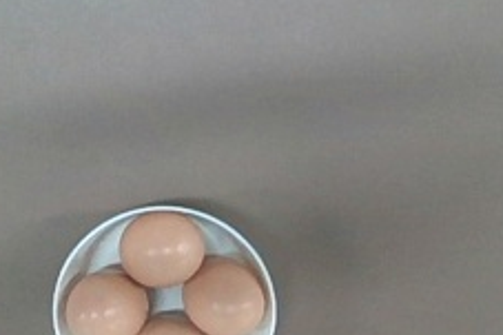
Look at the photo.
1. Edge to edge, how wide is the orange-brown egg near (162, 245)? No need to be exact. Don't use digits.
Four centimetres
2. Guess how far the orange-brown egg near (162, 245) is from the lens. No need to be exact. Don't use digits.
Forty-five centimetres
